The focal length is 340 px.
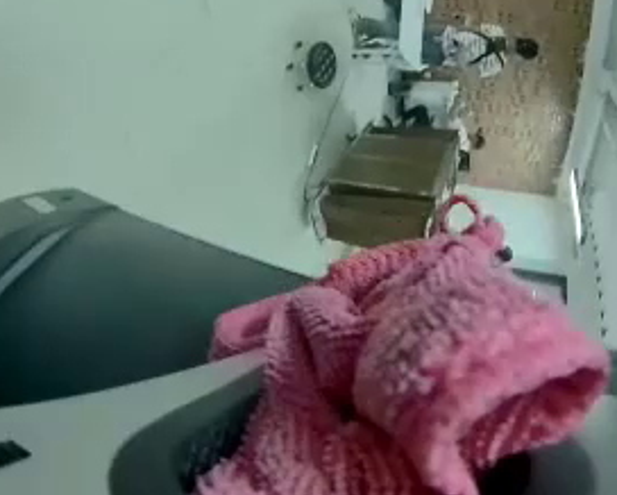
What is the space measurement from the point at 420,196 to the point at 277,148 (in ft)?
3.26

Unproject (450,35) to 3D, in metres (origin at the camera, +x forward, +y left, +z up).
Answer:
(2.185, -1.083, 1.636)

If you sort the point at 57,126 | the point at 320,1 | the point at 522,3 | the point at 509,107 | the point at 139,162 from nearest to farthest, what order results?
the point at 57,126
the point at 139,162
the point at 320,1
the point at 522,3
the point at 509,107

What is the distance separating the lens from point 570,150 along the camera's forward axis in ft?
11.97

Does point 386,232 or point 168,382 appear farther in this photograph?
point 386,232

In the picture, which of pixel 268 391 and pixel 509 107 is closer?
pixel 268 391

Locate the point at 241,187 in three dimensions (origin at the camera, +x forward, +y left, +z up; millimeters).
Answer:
(2015, 401, 348)

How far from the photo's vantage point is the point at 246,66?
1.80 m

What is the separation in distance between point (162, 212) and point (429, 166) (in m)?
1.81

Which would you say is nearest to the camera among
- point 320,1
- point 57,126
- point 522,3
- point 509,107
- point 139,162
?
point 57,126

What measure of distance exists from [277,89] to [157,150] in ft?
3.15

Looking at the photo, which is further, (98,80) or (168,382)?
(98,80)

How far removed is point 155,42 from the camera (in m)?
1.32

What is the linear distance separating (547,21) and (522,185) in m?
2.35

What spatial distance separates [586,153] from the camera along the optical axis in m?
3.33

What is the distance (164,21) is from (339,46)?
1.70m

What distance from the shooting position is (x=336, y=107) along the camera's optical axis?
274.4 centimetres

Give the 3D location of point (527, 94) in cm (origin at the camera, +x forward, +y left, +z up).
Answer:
(353.5, -279.0, 189.9)

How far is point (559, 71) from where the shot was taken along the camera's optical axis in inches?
124.08

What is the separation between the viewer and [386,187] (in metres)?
2.23

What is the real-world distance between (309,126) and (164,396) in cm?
256.9

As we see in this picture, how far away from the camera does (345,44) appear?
265.3 cm

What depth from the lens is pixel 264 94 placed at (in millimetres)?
1988
